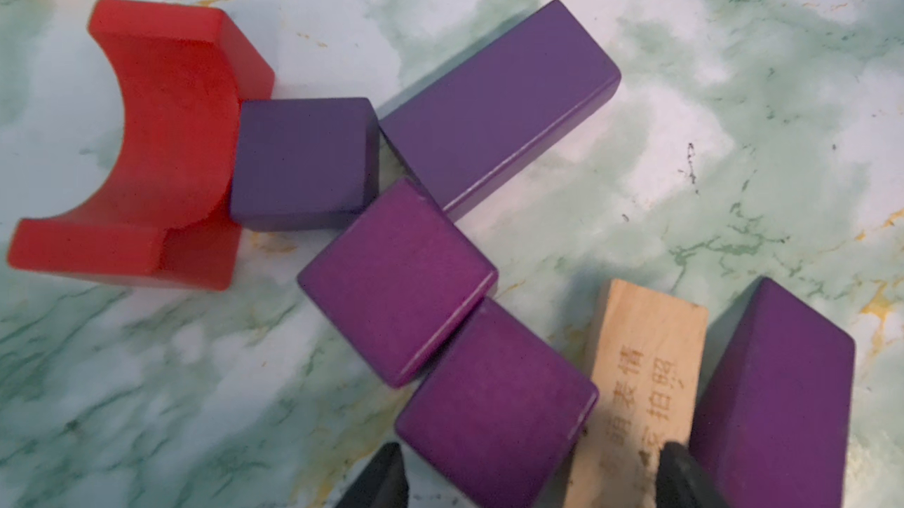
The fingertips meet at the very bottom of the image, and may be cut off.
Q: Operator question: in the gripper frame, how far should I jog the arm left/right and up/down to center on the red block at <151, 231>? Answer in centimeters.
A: Move 7.4 centimeters to the left and 4.0 centimeters up.
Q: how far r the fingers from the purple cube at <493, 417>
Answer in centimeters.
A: Roughly 1.3 centimeters.
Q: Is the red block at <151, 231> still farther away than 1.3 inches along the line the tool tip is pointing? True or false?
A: false
